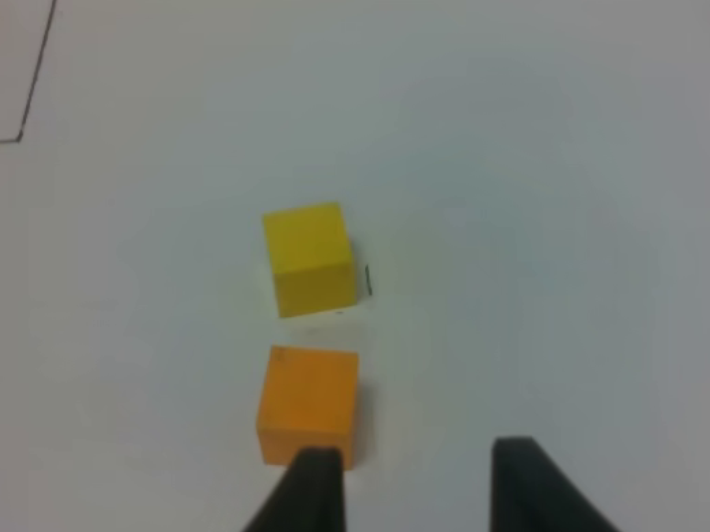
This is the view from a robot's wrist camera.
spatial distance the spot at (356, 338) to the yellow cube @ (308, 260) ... 4.9 centimeters.
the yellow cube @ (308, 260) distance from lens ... 41.0 centimeters.
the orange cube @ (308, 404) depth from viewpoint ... 36.3 centimeters.
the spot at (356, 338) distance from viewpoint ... 42.6 centimeters.
